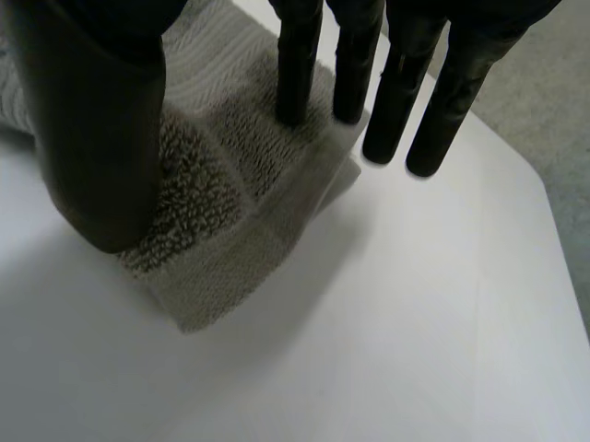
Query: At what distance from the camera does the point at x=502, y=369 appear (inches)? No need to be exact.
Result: The point at x=502, y=369 sits about 8 inches away.
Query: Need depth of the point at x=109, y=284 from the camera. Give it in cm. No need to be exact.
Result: 12 centimetres or so.
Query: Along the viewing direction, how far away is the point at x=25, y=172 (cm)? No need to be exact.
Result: It's about 12 centimetres away.
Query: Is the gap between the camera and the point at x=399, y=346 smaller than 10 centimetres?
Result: No
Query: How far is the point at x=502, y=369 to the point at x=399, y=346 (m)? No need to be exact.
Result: Approximately 0.08 metres.
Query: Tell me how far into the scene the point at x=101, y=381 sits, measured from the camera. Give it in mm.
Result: Around 100 millimetres.
